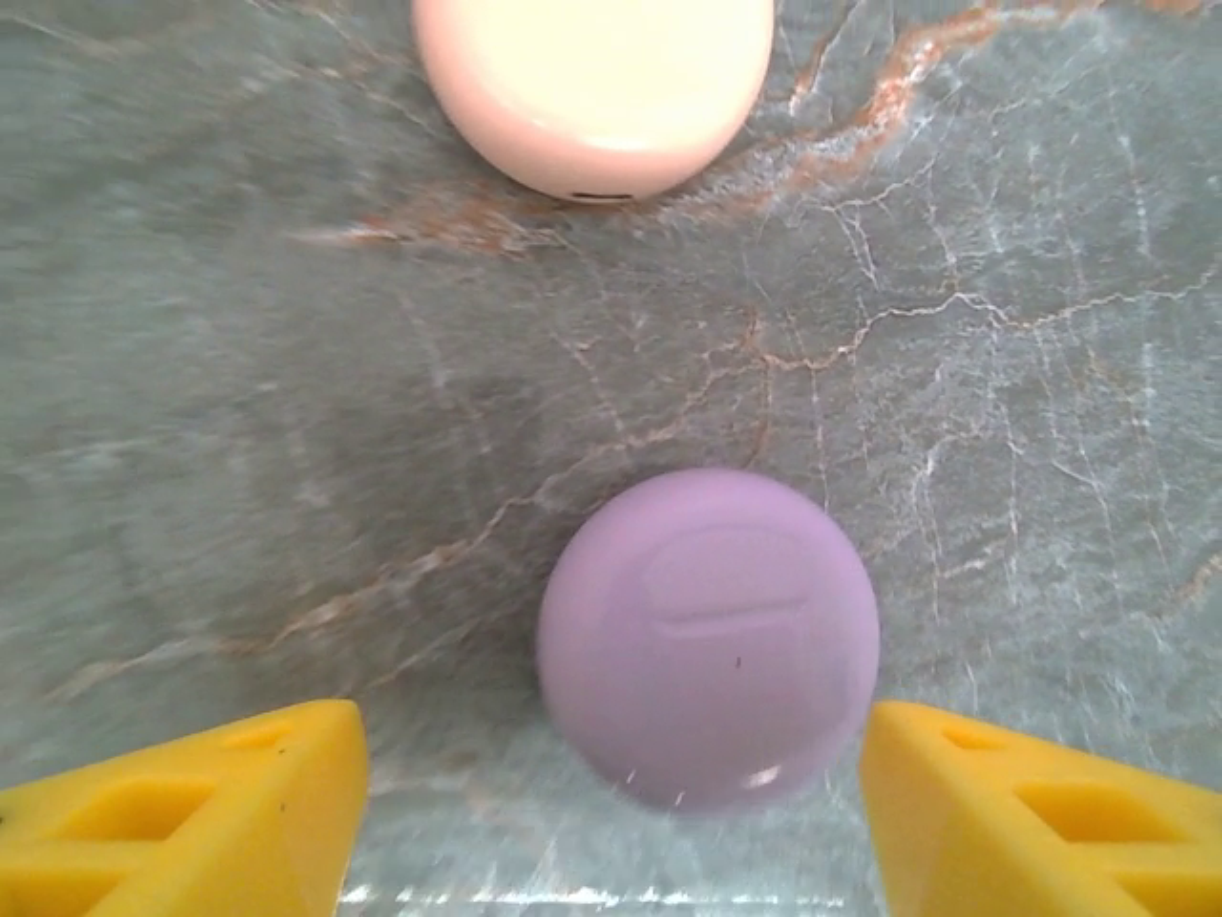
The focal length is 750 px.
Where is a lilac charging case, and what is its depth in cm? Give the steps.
Location: (711, 619)
Opposite edges: (708, 470), (708, 810)
Apparent span = 810 - 470 = 340 px
Real span ≈ 4.7 cm
Depth = focal length · real span / apparent span = 750 · 4.7 / 340 = 10.4 cm
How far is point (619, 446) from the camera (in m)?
0.117
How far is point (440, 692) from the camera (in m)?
0.112
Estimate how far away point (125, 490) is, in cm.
10.3
